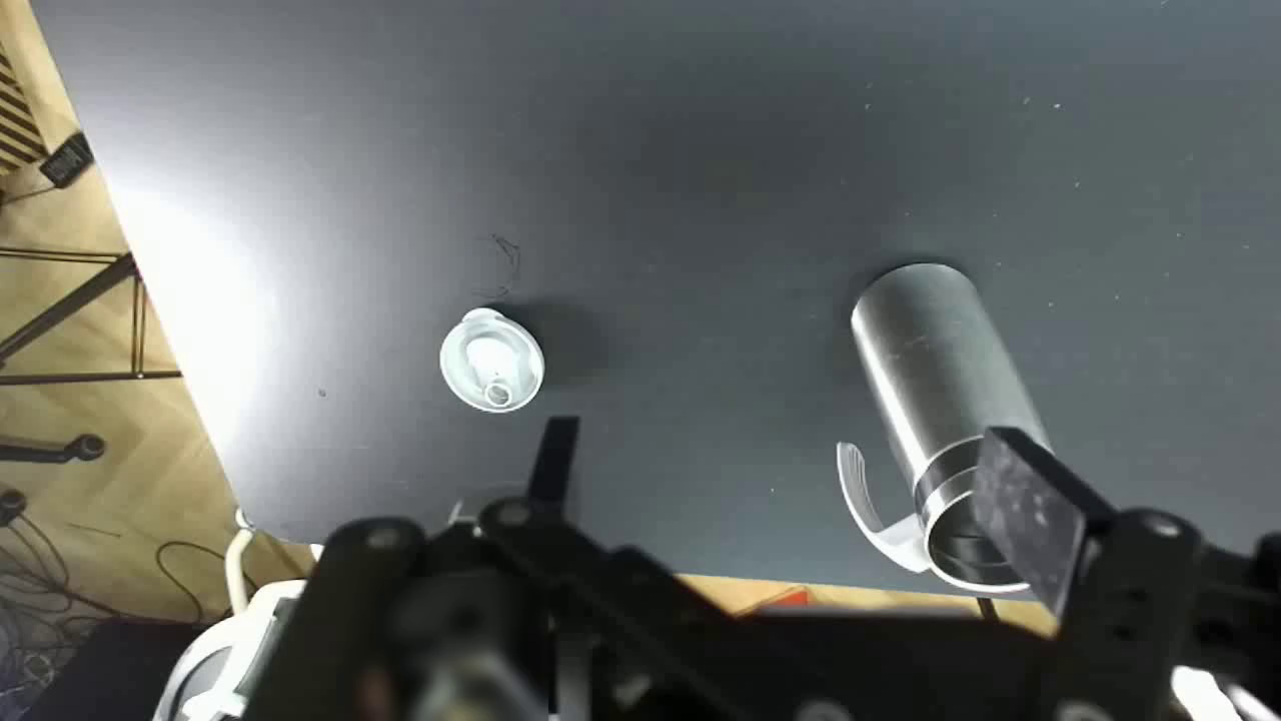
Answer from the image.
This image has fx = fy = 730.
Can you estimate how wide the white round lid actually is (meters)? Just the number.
0.089
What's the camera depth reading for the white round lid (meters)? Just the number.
0.624
